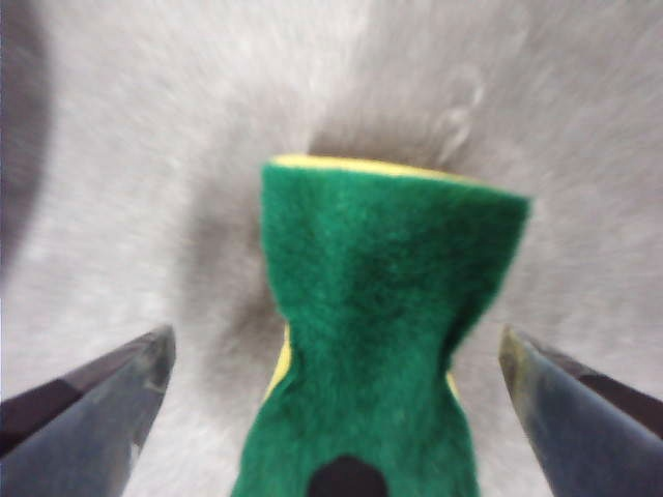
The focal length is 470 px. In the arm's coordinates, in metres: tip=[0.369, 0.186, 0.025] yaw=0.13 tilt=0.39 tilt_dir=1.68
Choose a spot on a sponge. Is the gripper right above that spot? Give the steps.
Sponge: at (390, 256)
Spot straight below the gripper: (339, 337)
Error right in the picture ~ 0.012 m
Error up in the picture ~ 0.024 m
Picture right, in the arm's axes = (cos(yaw), sin(yaw)) = (cos(0.13), sin(0.13)) = (0.992, 0.130)
Picture up, in the arm's axes = (-sin(yaw), cos(yaw)) = (-0.130, 0.992)
Move = error right * picture right + error up * picture up = 0.012 * (0.992, 0.130) + 0.024 * (-0.130, 0.992) = (0.009, 0.025) m
Target = tip + move = (0.369, 0.186) + (0.009, 0.025) = (0.378, 0.211) m
Length of the move = sqrt(0.009**2 + 0.025**2) = 0.027 m
Lined up (within 0.02 m)? 0.027 >= 0.02, so no
